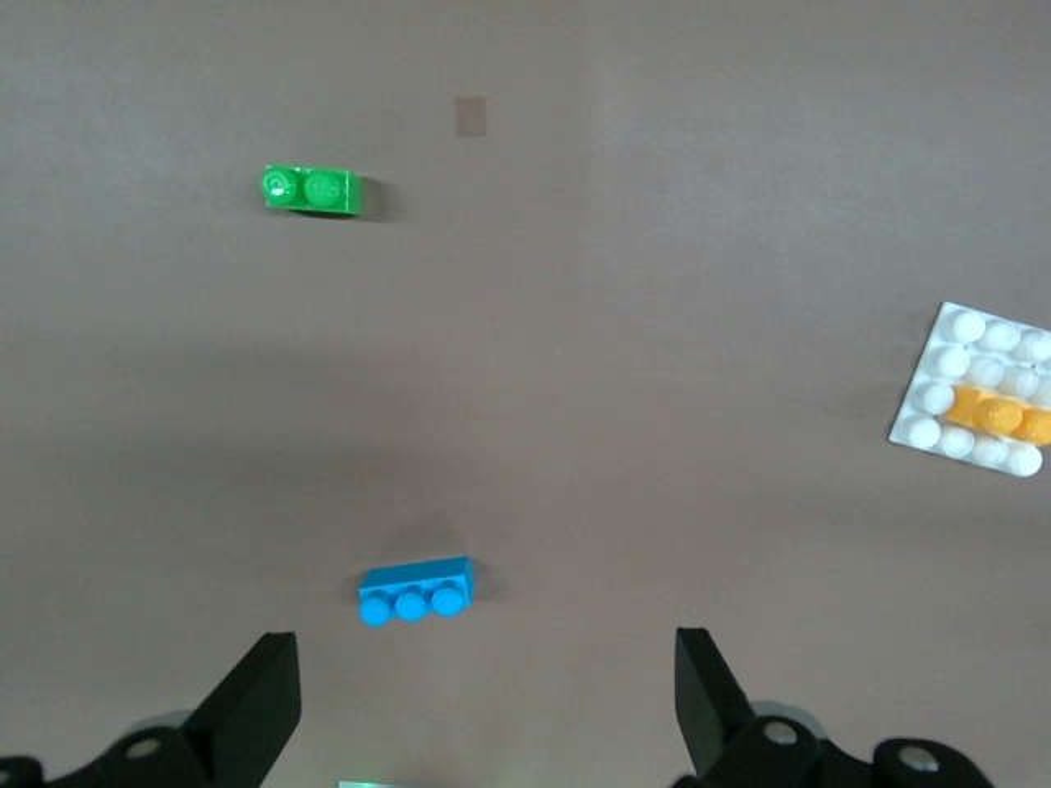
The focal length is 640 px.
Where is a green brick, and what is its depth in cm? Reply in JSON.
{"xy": [293, 187], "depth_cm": 46.4}
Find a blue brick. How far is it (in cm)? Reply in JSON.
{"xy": [406, 591], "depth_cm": 55.7}
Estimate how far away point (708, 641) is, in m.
0.162
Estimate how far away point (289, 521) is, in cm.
58.1
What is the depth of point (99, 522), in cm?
58.1
